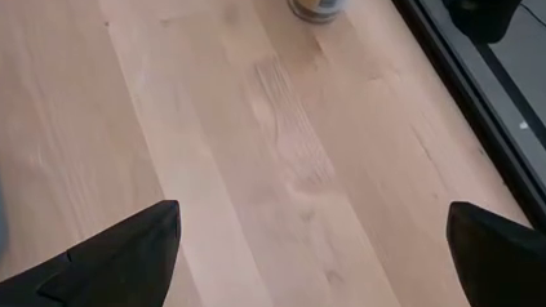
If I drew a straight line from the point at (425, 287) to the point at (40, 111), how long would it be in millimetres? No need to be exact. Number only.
335

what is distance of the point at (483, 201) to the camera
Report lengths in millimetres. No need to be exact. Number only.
380

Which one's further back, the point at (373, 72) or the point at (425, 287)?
point at (373, 72)

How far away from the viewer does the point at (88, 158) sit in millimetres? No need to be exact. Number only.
319

